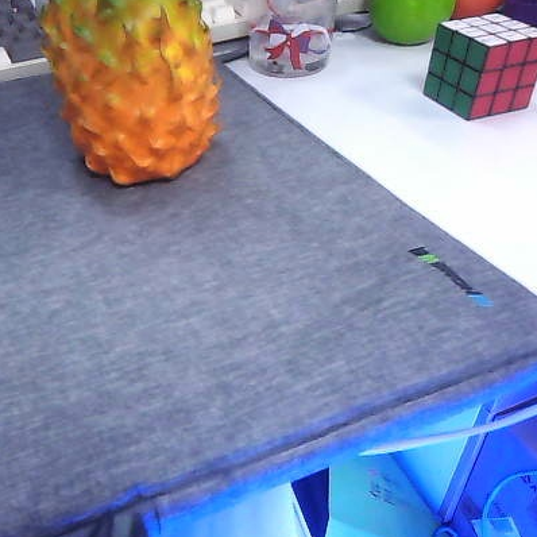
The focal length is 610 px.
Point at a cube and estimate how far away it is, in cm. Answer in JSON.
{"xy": [486, 58], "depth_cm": 44.0}
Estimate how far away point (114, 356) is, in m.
0.26
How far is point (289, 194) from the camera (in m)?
0.36
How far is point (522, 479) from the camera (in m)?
0.72
